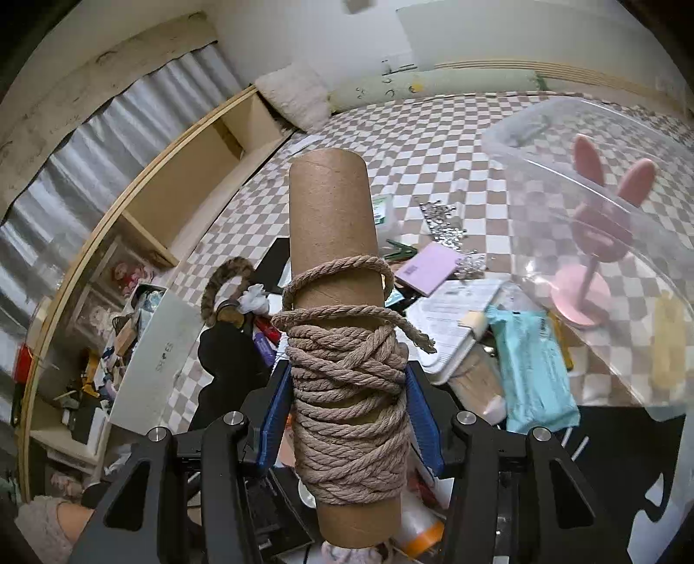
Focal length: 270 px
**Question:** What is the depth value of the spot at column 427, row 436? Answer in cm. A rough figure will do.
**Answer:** Somewhere near 7 cm.

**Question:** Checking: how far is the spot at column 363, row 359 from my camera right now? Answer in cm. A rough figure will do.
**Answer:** The depth is 9 cm.

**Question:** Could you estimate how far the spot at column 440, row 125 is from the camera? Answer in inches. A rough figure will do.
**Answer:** 25 in.

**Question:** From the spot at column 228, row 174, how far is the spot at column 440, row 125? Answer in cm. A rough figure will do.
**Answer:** Best guess: 87 cm.

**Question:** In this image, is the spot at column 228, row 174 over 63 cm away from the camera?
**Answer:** Yes

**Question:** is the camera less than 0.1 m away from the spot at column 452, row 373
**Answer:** No

